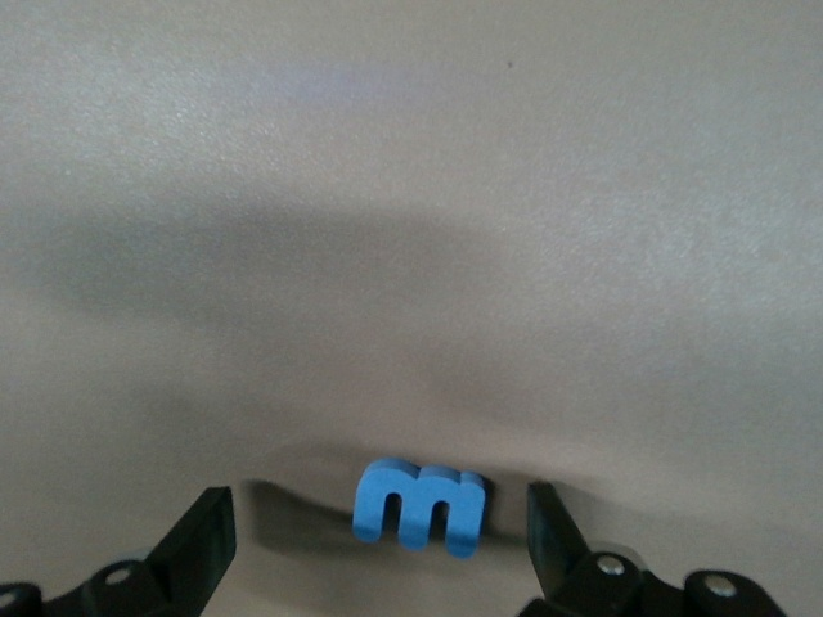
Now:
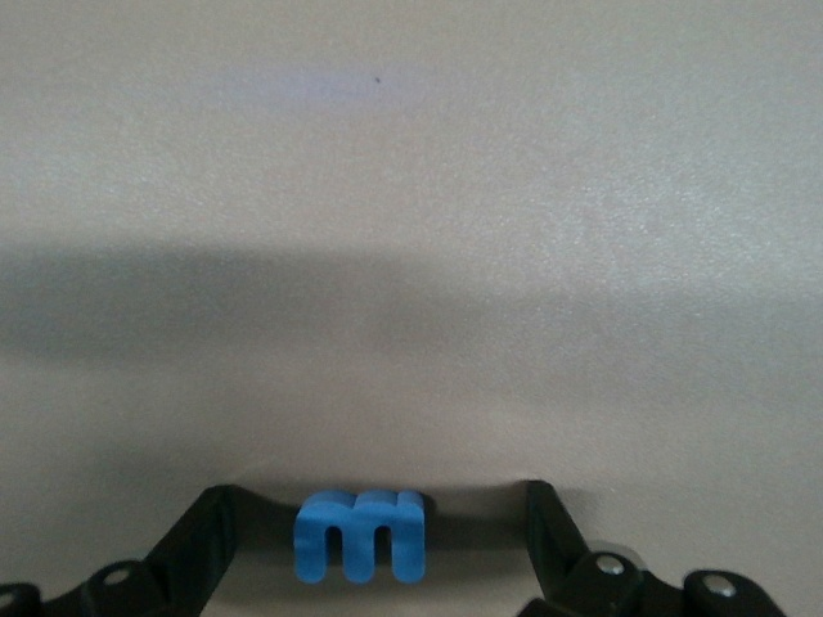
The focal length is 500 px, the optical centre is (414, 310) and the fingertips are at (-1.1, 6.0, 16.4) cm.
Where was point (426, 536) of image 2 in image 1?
[482, 517]
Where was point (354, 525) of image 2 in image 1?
[415, 496]
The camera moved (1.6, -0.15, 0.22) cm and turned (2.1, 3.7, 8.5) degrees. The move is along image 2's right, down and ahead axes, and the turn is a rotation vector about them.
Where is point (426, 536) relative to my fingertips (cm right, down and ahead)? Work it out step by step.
Same point in image 1: (482, 517)
Lens distortion: small
Without the rotation = (482, 517) rotated by (-2.1, -3.7, -8.5) degrees = (482, 527)
Disparity in x = 482 - 426 = 56 px
Pixels from centre = 482 - 414 = 68 px
Depth = (focal length * move right - pixels from centre * move ahead) / disparity = (500 * 1.6 - 68 * 0.22) / 56 = (800 - 14.96) / 56 = 785.04 / 56 = 14.0 cm
Right of the camera = (x - centre x) * depth / focal length = (426 - 414) * 14.0 / 500 = 0.3 cm
Down from the camera = (y - centre y) * depth / focal length = (536 - 310) * 14.0 / 500 = 6.3 cm
Offset = (right, down, depth) - fingertips = (0.3, 6.3, 14.0) - (-1.1, 6.0, 16.4) = (1.4, 0.3, -2.4) cm
If I closed now, would that point be between the fingertips? yes
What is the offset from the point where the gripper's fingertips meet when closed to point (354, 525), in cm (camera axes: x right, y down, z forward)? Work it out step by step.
Same point in image 1: (415, 496)
Lens distortion: small
Without the rotation = (415, 496) rotated by (-2.1, -3.7, -8.5) degrees = (412, 517)
Disparity in x = 412 - 354 = 58 px
Pixels from centre = 412 - 414 = -2 px
Depth = (focal length * move right - pixels from centre * move ahead) / disparity = (500 * 1.6 - (-2) * 0.22) / 58 = (800 - (-0.44)) / 58 = 800.44 / 58 = 13.8 cm
Right of the camera = (x - centre x) * depth / focal length = (354 - 414) * 13.8 / 500 = -1.7 cm
Down from the camera = (y - centre y) * depth / focal length = (525 - 310) * 13.8 / 500 = 5.9 cm
Offset = (right, down, depth) - fingertips = (-1.7, 5.9, 13.8) - (-1.1, 6.0, 16.4) = (-0.6, -0.1, -2.6) cm
If I closed now, would that point be between the fingertips? maybe
